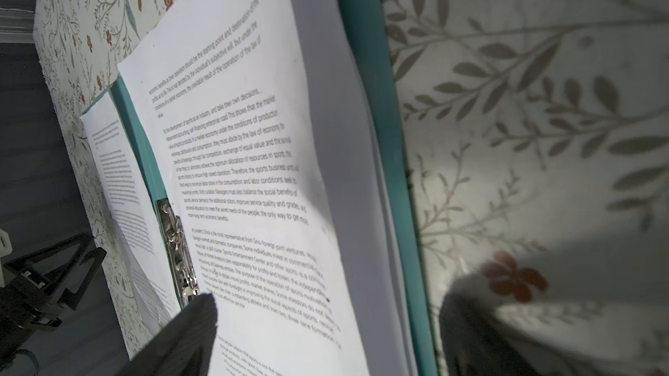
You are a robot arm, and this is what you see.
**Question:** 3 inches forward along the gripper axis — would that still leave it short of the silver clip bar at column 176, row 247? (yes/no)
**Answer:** yes

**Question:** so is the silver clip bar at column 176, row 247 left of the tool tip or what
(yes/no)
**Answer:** yes

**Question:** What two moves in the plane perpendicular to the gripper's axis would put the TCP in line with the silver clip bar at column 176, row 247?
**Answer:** left 5.1 inches and down 3.9 inches

